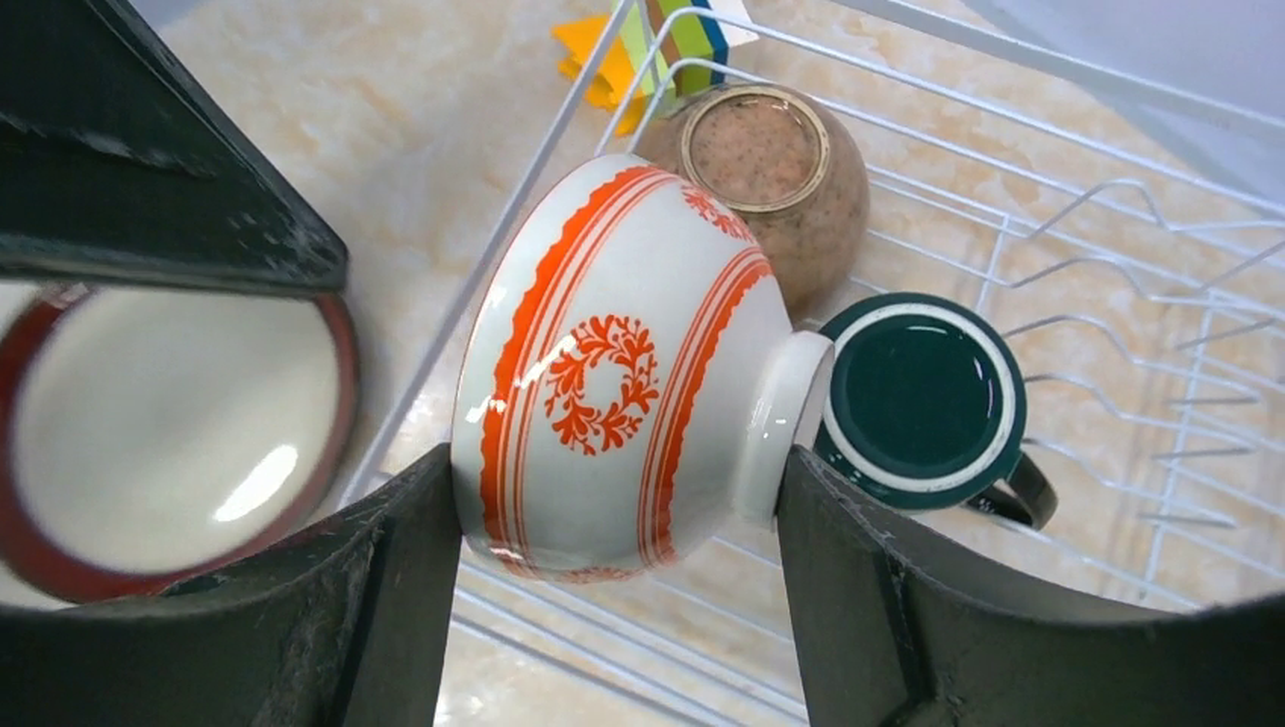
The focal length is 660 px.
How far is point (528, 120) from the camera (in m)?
0.40
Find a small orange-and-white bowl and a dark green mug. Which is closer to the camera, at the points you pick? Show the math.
Small orange-and-white bowl: at (644, 379), depth ~ 12.5 cm
Dark green mug: at (925, 408), depth ~ 23.8 cm
Comparison: 12.5 < 23.8
Closer to the camera: small orange-and-white bowl
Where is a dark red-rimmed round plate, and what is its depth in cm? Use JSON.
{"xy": [181, 393], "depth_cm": 35.0}
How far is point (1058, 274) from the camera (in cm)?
37.1
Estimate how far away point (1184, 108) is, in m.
0.40
